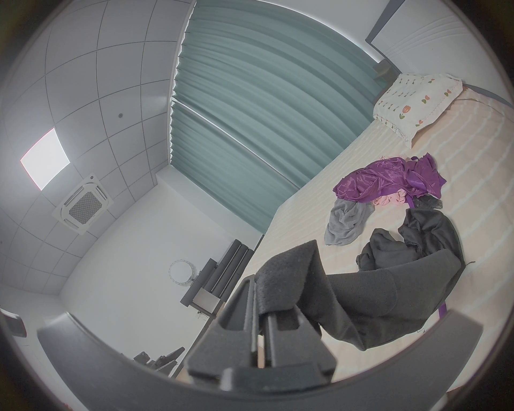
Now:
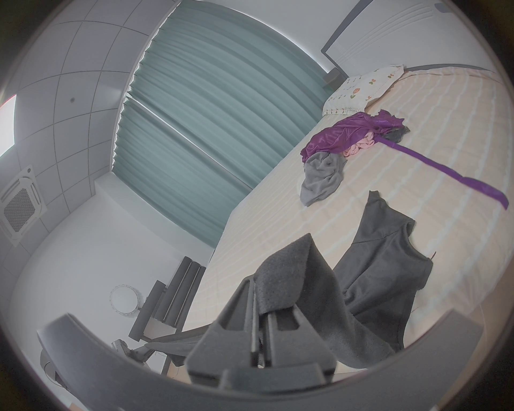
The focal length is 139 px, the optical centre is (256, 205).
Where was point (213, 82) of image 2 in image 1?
[254, 82]
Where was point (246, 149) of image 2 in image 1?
[293, 149]
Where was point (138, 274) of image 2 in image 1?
[194, 252]
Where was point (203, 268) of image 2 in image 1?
[251, 251]
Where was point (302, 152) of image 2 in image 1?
[335, 189]
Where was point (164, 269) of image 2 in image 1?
[217, 248]
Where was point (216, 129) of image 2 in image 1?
[263, 129]
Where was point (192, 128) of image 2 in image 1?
[239, 128]
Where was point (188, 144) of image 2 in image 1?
[237, 143]
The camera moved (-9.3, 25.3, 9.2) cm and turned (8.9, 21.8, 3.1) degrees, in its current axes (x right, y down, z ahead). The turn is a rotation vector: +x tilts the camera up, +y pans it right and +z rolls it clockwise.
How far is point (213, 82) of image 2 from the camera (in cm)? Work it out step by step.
Match in image 1: (254, 82)
Lens distortion: too large to triangulate
Estimated depth ≈ 121.7 cm
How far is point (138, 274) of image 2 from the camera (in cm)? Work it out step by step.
Match in image 1: (194, 252)
Lens distortion: too large to triangulate
Estimated depth ≈ 174.7 cm
